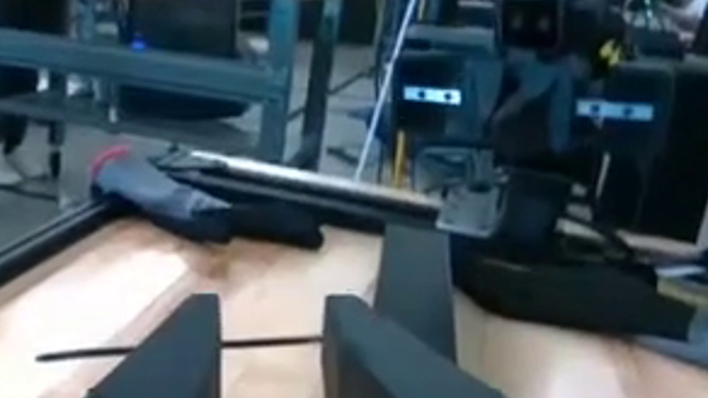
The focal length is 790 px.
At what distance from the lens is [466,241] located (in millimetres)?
604

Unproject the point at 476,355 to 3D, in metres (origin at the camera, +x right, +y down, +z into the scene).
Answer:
(0.071, 0.096, 0.505)

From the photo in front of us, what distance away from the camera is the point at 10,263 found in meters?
0.499

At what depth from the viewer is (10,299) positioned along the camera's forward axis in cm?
47.5

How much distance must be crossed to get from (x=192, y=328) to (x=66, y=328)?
0.402 meters

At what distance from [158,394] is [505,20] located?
0.486 m

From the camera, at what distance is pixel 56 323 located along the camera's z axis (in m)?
0.460

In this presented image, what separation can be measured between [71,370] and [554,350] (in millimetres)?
300

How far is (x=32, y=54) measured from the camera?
2.046 meters

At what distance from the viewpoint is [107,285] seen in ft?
1.695

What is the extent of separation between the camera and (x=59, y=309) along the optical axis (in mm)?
476

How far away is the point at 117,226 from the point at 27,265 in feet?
0.328

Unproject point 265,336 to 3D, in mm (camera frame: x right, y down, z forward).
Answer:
(-56, 85, 485)

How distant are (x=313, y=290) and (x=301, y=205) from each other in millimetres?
140

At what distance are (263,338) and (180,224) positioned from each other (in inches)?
6.28

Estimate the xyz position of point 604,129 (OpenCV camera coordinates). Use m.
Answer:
(0.159, -0.045, 0.553)

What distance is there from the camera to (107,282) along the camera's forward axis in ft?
1.695

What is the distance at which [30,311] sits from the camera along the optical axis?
1.532 feet
